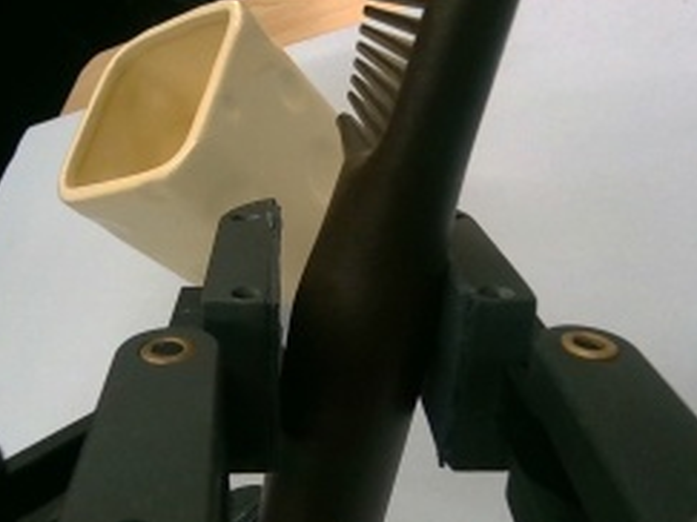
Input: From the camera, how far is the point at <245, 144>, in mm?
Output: 217 mm
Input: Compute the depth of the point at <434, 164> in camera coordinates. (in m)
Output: 0.083 m
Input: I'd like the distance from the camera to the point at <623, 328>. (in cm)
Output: 21.7 cm
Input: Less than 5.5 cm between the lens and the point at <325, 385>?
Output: no
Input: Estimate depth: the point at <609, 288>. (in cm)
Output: 22.5 cm
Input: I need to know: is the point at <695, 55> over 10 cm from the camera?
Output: yes
